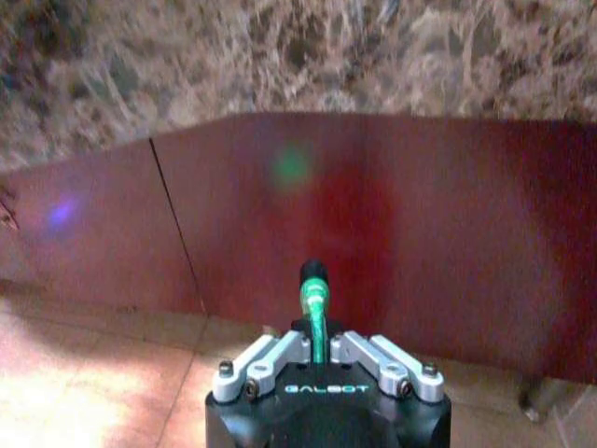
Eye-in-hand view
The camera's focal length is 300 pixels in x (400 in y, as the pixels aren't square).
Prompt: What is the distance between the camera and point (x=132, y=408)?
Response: 777 millimetres

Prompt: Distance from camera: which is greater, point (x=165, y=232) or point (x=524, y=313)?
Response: point (x=165, y=232)

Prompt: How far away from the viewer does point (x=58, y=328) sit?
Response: 936 millimetres

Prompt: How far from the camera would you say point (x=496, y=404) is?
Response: 695 millimetres

